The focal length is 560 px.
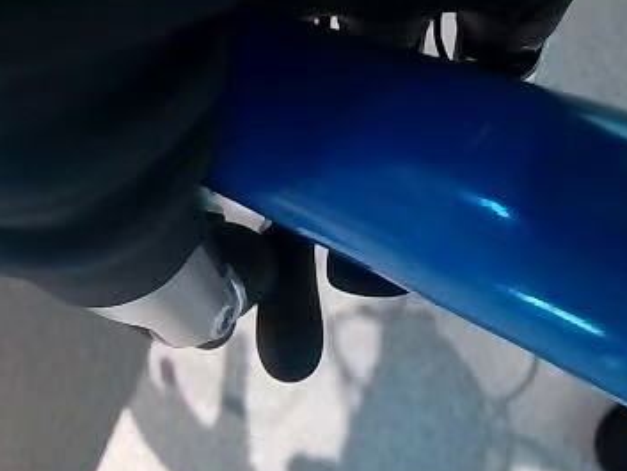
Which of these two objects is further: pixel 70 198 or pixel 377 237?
pixel 377 237

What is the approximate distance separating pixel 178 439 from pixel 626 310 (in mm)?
380

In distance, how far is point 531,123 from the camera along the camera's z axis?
0.082m

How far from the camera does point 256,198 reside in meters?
0.100

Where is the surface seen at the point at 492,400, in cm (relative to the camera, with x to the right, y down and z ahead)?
(11.9, 11.0, 36.3)

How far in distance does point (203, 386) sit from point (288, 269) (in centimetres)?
29.6

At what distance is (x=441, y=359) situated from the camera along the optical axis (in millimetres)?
375

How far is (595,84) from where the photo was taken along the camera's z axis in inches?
15.76

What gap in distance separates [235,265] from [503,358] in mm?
303

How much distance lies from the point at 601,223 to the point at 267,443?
13.82 inches

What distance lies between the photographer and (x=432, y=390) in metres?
0.371

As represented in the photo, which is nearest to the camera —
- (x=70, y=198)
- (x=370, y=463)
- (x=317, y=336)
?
(x=70, y=198)

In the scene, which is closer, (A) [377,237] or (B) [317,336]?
(A) [377,237]

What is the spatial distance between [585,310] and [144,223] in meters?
0.058

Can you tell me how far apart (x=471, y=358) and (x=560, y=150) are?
0.316 m

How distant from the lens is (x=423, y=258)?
8.5 cm

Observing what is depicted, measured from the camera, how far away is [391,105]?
0.089 m

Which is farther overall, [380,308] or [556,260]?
[380,308]

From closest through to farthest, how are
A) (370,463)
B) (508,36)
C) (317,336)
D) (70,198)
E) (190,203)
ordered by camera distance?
1. (70,198)
2. (190,203)
3. (508,36)
4. (317,336)
5. (370,463)

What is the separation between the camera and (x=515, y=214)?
77mm

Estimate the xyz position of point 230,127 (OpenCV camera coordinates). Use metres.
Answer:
(-0.014, -0.018, 0.097)

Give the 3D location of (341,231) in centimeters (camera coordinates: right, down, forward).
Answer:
(0.5, 0.0, 9.3)

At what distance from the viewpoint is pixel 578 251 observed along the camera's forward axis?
0.242ft
